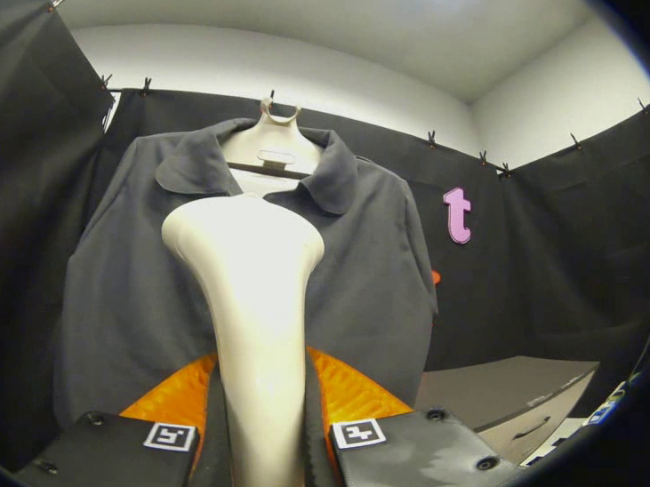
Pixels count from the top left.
- What's the range from the camera to the steamer at (x=252, y=317)?
- 4.5 in
- Which object, point (x=267, y=35) or the shirt at (x=135, y=300), has more distance to the camera?
- Point (x=267, y=35)
- Depth estimate for point (x=438, y=43), please.
- 71.3 in
- Quick one: depth of point (x=434, y=190)?
- 50.4 in
